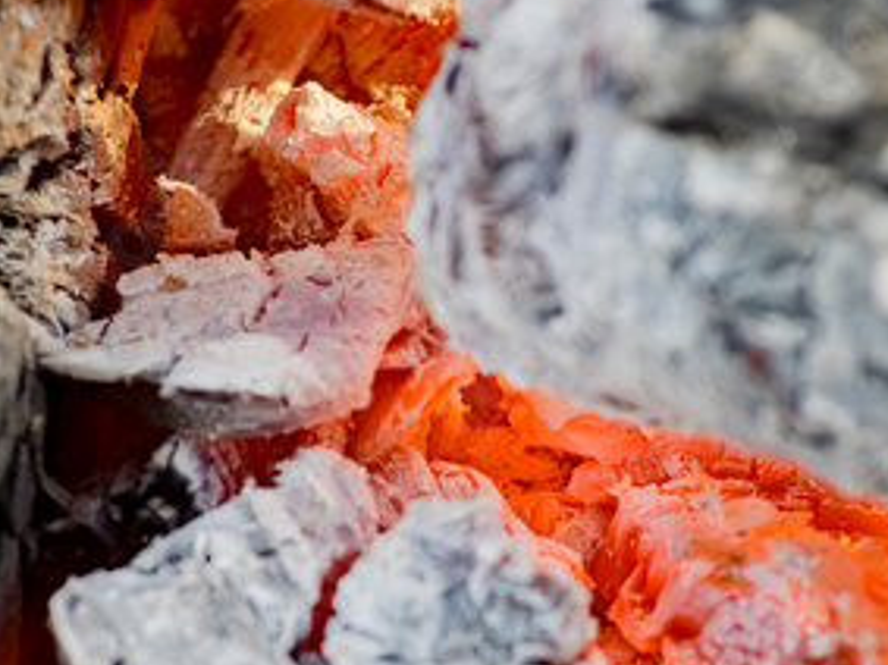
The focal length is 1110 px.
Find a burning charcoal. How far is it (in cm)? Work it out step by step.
Location: (249, 337)
Opposite edges: (45, 365), (415, 305)
Span in pixels = √((415 - 45)² + (365 - 305)²) = 375 px
Real span ≈ 4.0 cm
Distance from the camera = focal length · real span / span in pixels = 1110 · 4.0 / 375 = 11.8 cm
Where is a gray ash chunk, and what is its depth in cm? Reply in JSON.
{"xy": [214, 613], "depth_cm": 10.2}
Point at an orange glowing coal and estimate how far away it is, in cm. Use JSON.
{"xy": [735, 563], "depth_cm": 11.8}
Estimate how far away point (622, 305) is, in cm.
8.1
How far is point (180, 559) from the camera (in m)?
0.105
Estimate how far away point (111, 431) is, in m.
0.119
